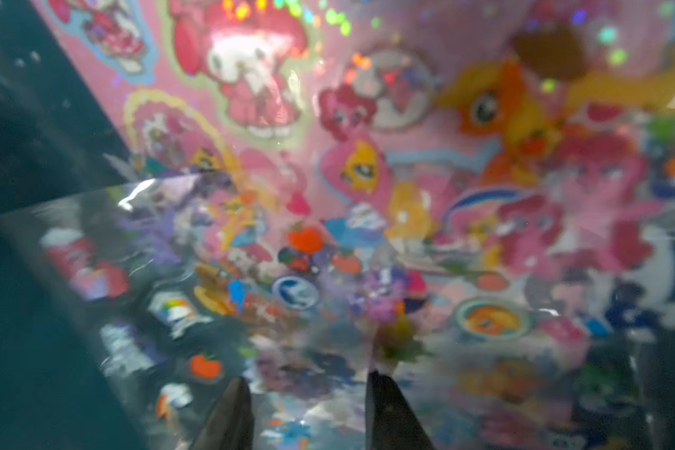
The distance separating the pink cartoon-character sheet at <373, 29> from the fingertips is 0.083 meters.
